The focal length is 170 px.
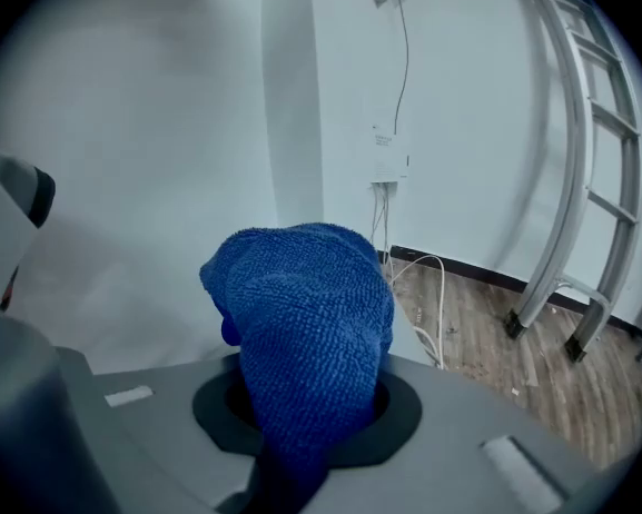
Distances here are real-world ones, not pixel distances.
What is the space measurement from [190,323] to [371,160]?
25.22 inches

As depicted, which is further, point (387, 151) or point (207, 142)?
point (387, 151)

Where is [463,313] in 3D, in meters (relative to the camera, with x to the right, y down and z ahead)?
(0.651, 0.250, 0.617)

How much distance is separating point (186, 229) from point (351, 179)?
340mm

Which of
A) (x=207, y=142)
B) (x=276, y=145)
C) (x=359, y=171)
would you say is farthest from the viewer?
(x=359, y=171)

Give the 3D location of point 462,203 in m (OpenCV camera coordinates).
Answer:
(0.730, -0.283, 0.711)

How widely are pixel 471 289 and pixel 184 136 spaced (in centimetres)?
120.1

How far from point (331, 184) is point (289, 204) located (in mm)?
89

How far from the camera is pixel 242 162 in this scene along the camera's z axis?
25.1 cm

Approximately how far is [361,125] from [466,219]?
29.25 inches

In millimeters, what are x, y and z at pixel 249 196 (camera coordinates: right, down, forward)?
(-129, -111, 284)

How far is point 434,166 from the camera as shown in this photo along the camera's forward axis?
2.331 ft

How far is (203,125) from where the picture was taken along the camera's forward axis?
0.576ft

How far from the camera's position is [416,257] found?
37.43 inches

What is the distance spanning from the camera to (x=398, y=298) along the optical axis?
2.365 ft

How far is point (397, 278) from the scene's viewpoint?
0.848 metres

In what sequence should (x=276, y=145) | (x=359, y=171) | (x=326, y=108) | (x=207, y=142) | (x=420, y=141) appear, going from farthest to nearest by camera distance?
(x=420, y=141), (x=359, y=171), (x=276, y=145), (x=326, y=108), (x=207, y=142)

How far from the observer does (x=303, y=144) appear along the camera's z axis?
24.9 cm

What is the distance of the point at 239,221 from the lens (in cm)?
28.1

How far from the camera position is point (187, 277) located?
8.55 inches

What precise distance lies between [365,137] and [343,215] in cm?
30.3

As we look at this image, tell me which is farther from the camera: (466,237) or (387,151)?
(466,237)

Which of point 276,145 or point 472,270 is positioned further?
point 472,270
